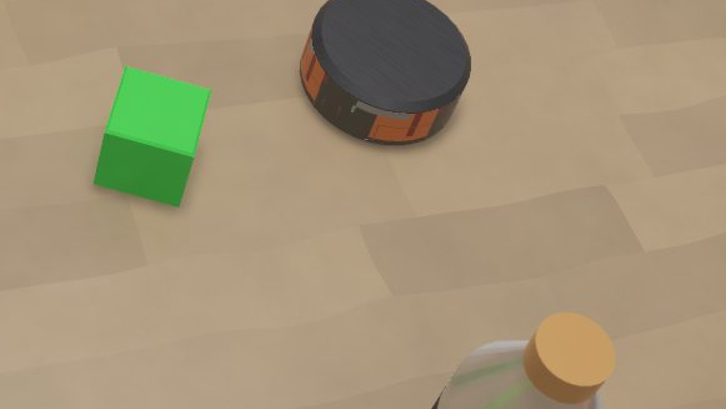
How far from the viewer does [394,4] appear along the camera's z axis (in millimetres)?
808

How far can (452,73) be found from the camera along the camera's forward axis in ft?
2.592

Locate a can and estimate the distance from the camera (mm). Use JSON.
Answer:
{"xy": [384, 65], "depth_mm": 780}

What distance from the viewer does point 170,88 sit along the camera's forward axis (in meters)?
0.725

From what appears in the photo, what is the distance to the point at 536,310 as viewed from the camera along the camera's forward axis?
760mm

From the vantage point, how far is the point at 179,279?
71.6 centimetres

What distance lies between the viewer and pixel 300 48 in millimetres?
821

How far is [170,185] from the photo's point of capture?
725 mm

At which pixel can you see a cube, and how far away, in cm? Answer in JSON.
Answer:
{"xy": [151, 136], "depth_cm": 70.6}

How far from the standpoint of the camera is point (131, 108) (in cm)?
71.2

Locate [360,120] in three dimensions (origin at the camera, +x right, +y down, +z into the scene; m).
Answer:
(-0.001, -0.042, 0.779)

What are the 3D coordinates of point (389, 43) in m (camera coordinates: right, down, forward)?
(0.013, -0.082, 0.791)

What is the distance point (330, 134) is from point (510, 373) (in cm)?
25.3
